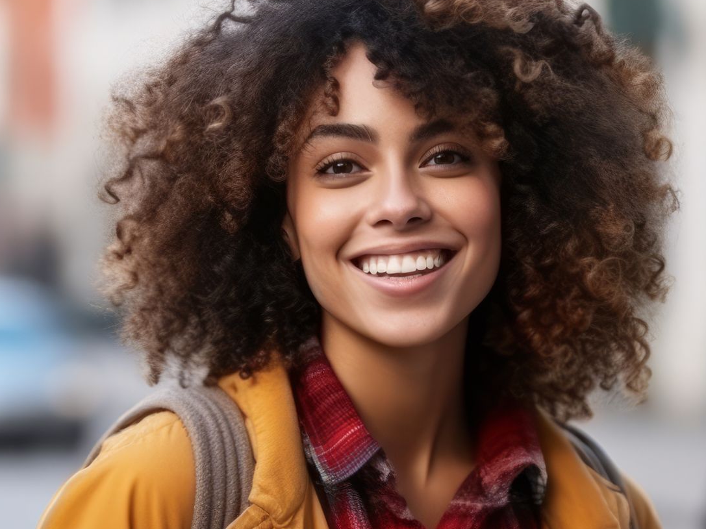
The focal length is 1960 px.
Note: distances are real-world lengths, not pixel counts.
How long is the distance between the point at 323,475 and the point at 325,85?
463mm

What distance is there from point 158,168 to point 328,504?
20.1 inches

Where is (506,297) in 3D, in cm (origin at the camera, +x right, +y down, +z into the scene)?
(20, 4, 263)

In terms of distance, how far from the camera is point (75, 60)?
52.5 metres

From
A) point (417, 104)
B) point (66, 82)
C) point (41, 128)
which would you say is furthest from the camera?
point (41, 128)

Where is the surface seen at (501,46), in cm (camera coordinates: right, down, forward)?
(18, -26, 240)

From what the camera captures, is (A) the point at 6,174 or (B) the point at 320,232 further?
(A) the point at 6,174

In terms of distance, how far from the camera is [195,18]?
2.68 metres

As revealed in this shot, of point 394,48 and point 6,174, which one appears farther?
point 6,174

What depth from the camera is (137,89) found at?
260cm

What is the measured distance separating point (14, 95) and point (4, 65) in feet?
5.14

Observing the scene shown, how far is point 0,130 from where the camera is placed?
73.9 meters

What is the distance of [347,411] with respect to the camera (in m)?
2.37

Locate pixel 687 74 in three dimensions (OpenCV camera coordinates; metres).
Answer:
(3.59, -2.04, 21.27)

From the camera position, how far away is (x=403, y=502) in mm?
2356

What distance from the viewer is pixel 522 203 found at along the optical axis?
2536 millimetres

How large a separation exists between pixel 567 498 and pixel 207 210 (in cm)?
58

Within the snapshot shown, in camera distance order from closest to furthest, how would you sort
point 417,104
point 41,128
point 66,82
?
point 417,104, point 66,82, point 41,128

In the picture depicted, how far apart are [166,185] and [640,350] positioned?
0.72 m

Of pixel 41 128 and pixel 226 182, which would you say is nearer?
pixel 226 182

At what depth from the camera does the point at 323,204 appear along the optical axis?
2365 millimetres

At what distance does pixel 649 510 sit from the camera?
8.82 ft

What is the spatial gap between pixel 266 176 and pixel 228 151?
0.19 ft
